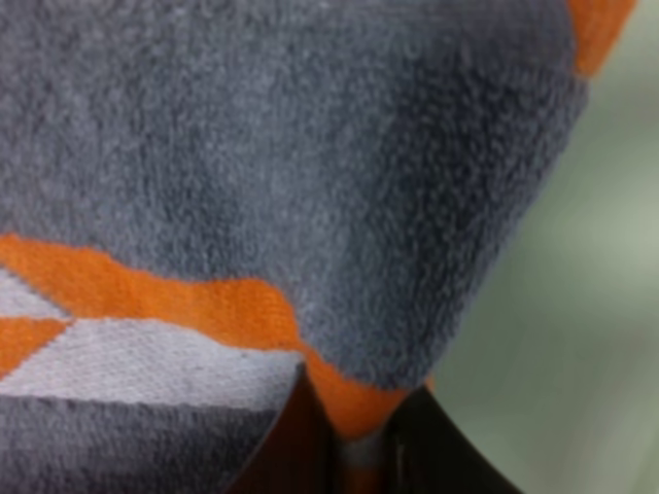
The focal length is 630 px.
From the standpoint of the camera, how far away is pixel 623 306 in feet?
0.69

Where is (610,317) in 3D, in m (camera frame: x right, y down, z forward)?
(0.092, 0.023, 0.210)

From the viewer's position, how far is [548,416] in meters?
0.22

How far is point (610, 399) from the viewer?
22.6 cm

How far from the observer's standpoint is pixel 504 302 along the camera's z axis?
193mm

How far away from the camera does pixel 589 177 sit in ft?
0.61

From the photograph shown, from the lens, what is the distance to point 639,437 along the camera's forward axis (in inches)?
9.45

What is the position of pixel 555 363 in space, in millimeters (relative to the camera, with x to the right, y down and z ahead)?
(74, 39, 210)

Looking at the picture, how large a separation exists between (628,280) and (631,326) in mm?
19

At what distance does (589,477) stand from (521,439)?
1.68 inches

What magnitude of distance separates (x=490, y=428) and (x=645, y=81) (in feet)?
0.39

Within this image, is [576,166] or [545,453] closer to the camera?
[576,166]

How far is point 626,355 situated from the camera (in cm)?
22.0

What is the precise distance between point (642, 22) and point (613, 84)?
0.057ft

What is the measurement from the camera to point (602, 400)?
0.739 ft

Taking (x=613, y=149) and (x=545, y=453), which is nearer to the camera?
(x=613, y=149)
